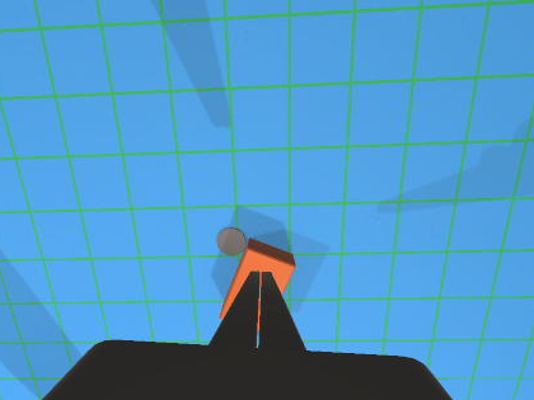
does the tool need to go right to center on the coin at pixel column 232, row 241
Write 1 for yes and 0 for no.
0
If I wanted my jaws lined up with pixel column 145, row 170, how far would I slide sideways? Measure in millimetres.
99 millimetres left
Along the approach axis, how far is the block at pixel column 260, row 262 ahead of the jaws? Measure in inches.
2.0 inches
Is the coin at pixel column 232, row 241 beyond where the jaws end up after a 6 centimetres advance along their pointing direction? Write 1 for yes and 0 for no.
1
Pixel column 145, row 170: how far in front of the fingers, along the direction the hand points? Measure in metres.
0.077 metres
